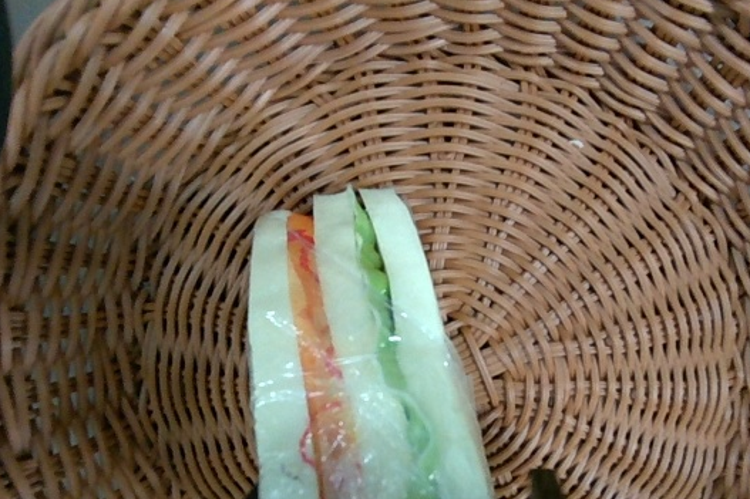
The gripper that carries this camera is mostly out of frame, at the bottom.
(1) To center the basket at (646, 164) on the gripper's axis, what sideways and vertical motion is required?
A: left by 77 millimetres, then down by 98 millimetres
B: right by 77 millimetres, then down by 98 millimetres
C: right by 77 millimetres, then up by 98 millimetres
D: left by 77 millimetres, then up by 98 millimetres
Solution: C
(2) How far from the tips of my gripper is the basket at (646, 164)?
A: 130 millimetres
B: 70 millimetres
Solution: A
